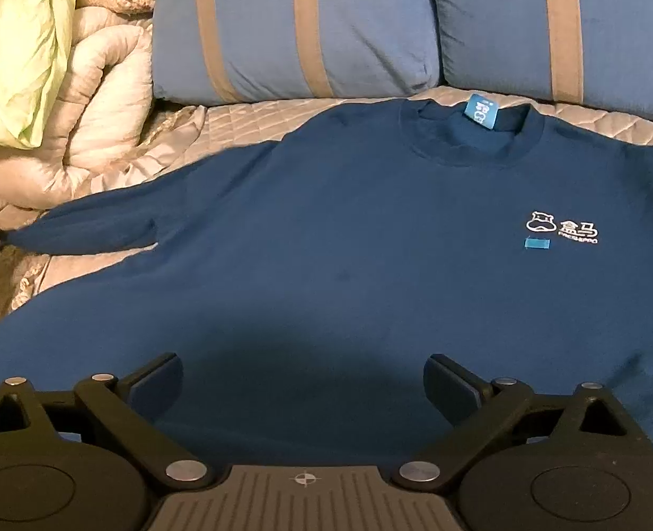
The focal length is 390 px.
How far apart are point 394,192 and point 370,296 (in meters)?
0.122

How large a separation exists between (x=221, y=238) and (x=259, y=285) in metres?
0.084

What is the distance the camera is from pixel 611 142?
322mm

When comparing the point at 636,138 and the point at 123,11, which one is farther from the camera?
the point at 123,11

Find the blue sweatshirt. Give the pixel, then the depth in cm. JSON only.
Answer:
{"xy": [361, 262], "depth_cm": 29.8}

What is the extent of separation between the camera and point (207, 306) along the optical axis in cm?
29.2

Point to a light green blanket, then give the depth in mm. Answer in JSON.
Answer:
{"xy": [27, 45], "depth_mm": 439}

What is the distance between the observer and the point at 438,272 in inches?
10.67

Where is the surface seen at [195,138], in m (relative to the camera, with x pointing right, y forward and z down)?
(-0.230, 0.653, -0.226)

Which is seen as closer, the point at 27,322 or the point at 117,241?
the point at 27,322

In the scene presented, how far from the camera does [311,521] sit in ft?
0.152

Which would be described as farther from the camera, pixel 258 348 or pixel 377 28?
pixel 377 28

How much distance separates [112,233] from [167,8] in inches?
19.13

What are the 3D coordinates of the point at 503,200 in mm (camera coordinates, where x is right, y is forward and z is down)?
(152, 313, -55)

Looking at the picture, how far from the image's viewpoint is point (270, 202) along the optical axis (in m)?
0.387

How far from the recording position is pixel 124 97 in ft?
2.105

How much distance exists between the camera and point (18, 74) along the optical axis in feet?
1.454

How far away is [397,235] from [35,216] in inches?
27.94

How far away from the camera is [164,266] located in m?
0.344
